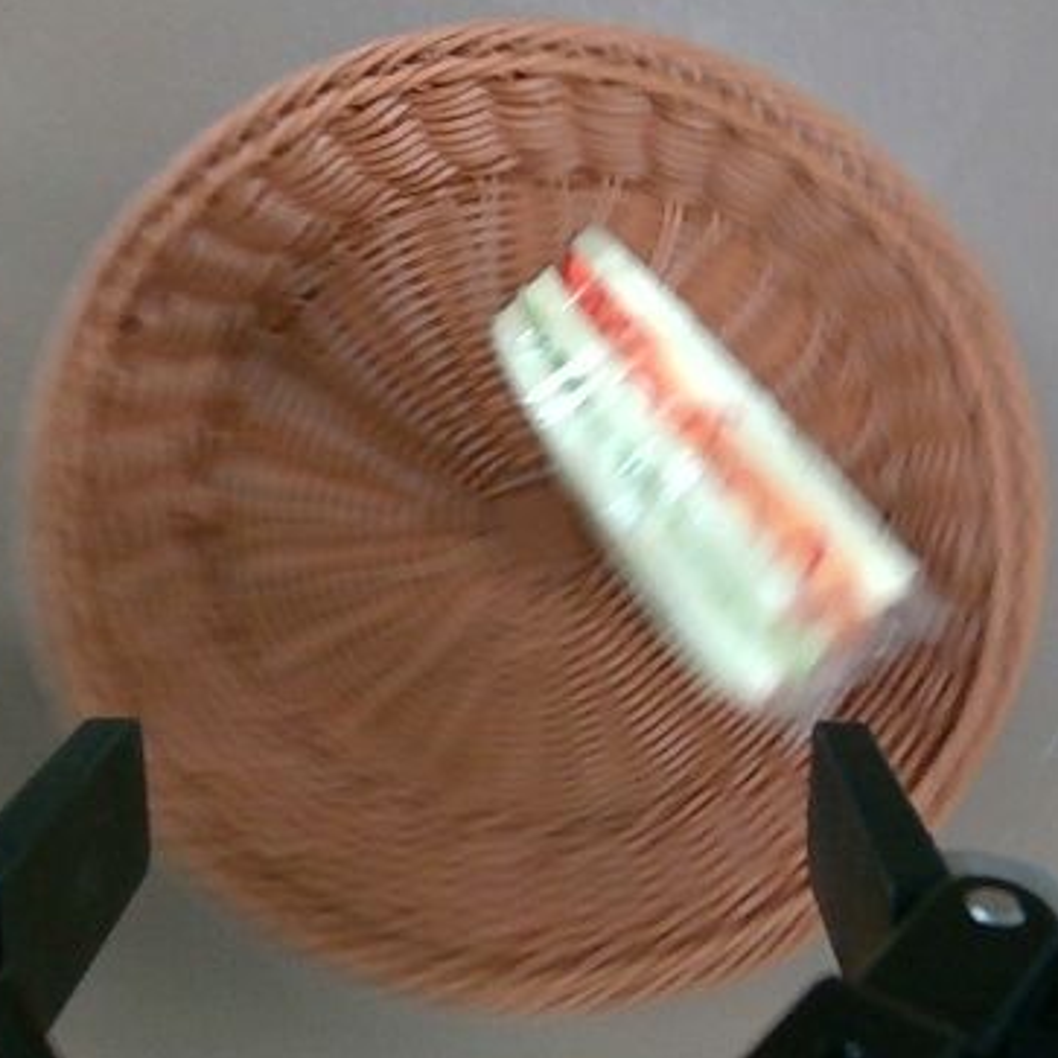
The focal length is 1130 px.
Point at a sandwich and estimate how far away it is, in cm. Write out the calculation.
Location: (700, 467)
Edge pixels: (615, 558), (779, 409)
Size in pixels = √((779 - 615)² + (558 - 409)²) = 222 px
True size ≈ 5.5 cm
Depth = focal length × true size / size in pixels = 1130 × 5.5 / 222 = 28.0 cm
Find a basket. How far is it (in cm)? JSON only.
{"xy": [330, 534], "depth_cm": 36.8}
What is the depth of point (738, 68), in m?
0.303
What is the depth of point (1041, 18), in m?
0.347
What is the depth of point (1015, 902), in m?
0.103
